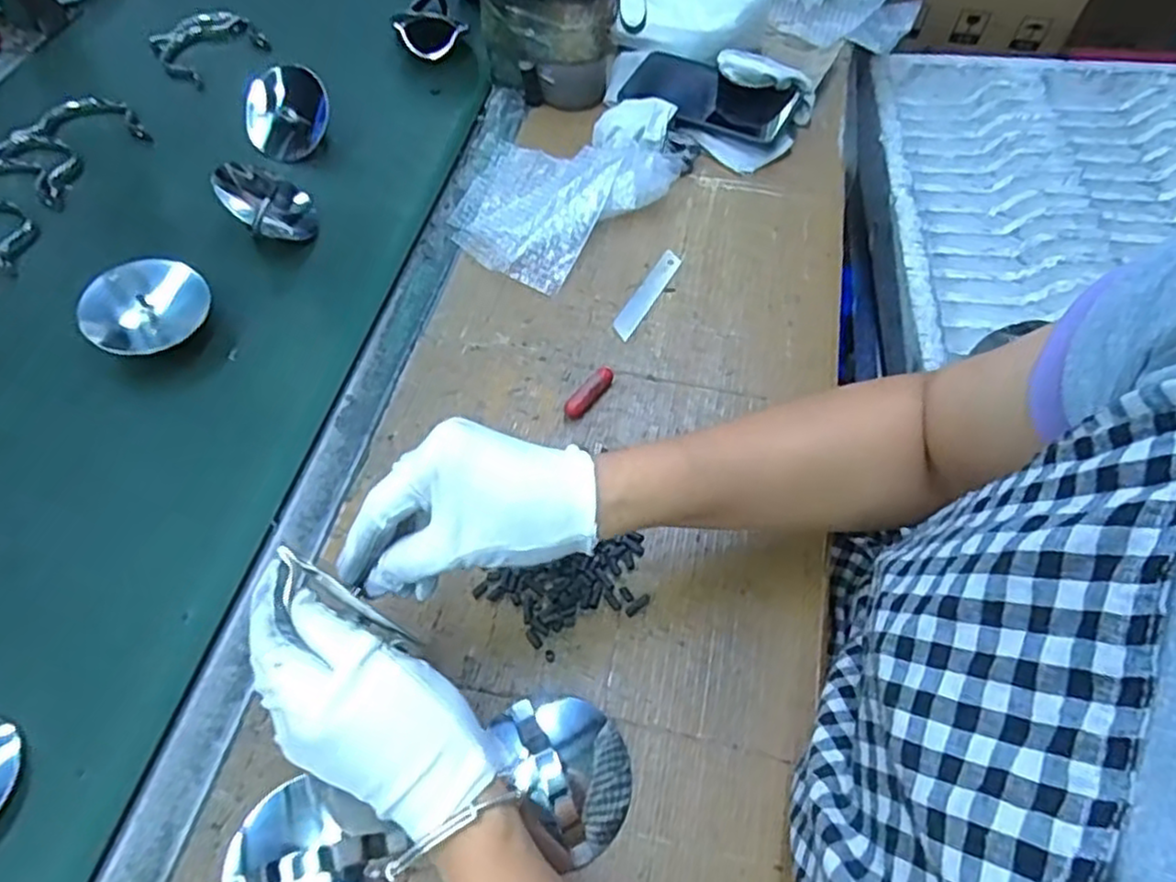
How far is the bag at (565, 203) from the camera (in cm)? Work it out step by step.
Endpoints: (476, 261), (659, 99)
Actual span ≈ 21.4 cm
Span in pixels = sqrt((659 - 476)^2 + (261 - 99)^2) = 244 px
Focal length ≈ 720 px
Depth = focal length * actual span / span in pixels = 720 * 21.4 / 244 = 63.1 cm
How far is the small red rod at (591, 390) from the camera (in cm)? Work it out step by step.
Endpoints: (611, 369), (566, 418)
Actual span ≈ 4.9 cm
Span in pixels = sqrt((611 - 566)^2 + (418 - 369)^2) = 67 px
Depth = focal length * actual span / span in pixels = 720 * 4.9 / 67 = 52.7 cm
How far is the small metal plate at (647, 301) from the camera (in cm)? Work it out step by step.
Endpoints: (675, 254), (617, 335)
Actual span ≈ 8.0 cm
Span in pixels = sqrt((675 - 617)^2 + (335 - 254)^2) = 100 px
Depth = focal length * actual span / span in pixels = 720 * 8.0 / 100 = 57.6 cm
